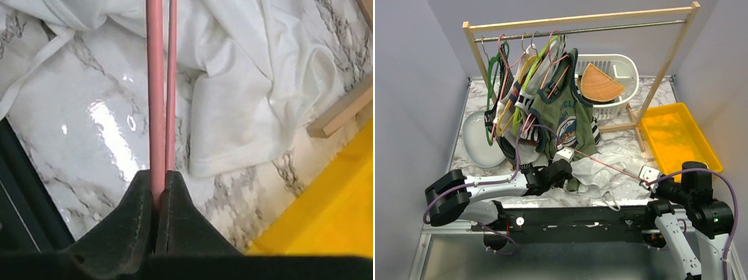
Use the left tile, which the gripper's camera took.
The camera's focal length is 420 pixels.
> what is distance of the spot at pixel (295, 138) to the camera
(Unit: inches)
16.1 in, roughly.
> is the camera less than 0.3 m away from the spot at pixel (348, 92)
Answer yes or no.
no
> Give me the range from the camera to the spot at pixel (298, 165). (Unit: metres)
0.411 m from the camera.
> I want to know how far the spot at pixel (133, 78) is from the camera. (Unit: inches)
It's about 13.4 in away.
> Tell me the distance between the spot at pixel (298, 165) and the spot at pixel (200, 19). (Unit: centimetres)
Somewhere around 18.1 cm.
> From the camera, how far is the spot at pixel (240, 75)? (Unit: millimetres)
Close to 346 mm.
